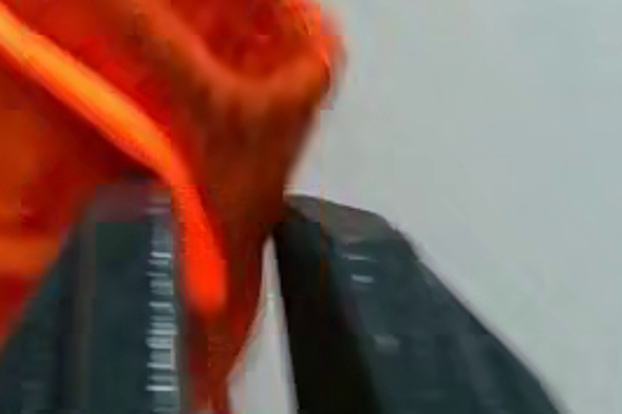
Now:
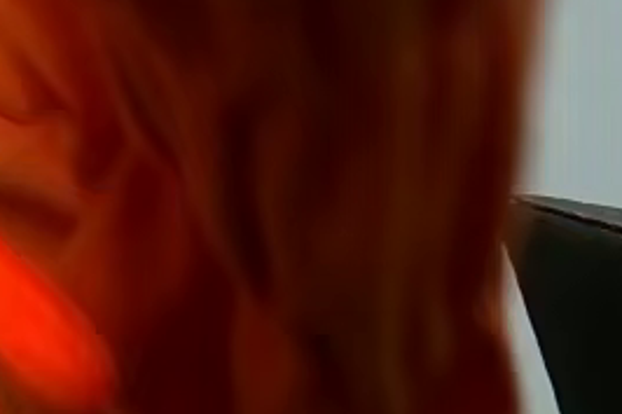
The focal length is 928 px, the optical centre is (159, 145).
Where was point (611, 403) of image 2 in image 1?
on the gripper
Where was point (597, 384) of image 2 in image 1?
on the gripper
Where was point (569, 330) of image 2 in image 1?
on the gripper
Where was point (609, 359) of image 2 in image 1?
on the gripper
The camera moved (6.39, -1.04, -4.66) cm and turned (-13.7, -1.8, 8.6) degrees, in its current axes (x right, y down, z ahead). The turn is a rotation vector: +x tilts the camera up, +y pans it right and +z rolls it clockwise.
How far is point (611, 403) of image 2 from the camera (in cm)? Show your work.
Match in image 1: it moves with the camera, so can't triangulate
Depth by eye ≈ 8.3 cm
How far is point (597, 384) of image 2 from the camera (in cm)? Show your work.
Match in image 1: it moves with the camera, so can't triangulate
Depth by eye ≈ 8.4 cm
